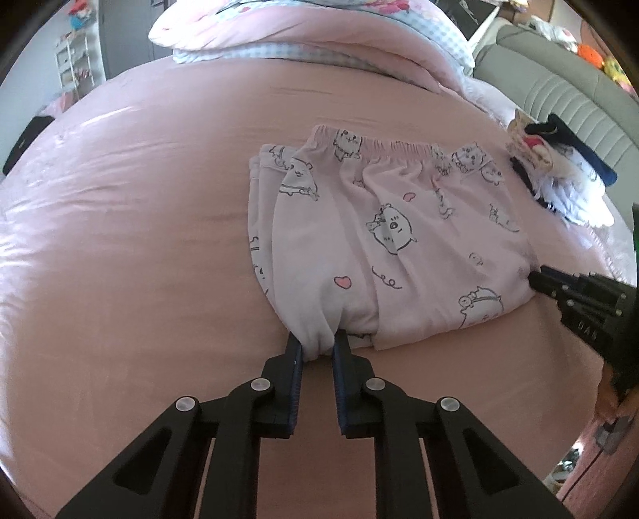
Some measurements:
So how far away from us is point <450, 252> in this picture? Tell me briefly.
Roughly 15.6 cm from the viewpoint.
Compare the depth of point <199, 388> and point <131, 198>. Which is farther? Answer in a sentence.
That's point <131, 198>.
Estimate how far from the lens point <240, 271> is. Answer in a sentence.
I'd estimate 15.7 cm.
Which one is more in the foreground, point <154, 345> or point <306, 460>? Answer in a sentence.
Point <306, 460> is closest.
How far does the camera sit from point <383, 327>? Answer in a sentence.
It's about 12.9 cm away.
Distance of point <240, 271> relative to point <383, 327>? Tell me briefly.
Just about 9.6 cm.
